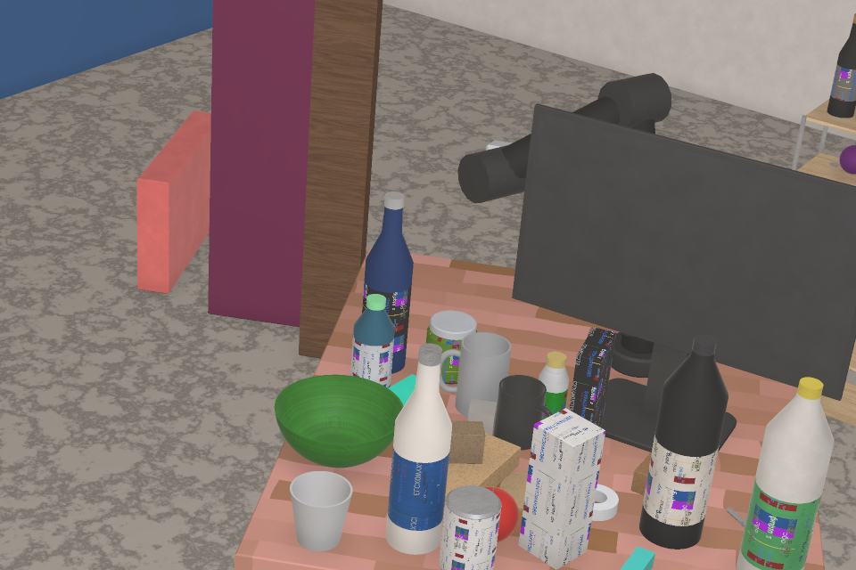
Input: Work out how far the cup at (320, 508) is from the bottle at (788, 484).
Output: 0.61 m
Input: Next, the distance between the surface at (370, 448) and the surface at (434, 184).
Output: 2.61 m
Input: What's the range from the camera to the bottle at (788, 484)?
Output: 2.04 m
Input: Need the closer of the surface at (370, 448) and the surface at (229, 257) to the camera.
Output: The surface at (370, 448)
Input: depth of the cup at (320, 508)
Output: 2.08 m
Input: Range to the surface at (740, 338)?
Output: 2.35 m
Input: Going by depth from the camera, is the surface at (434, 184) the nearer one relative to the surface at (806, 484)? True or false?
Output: False
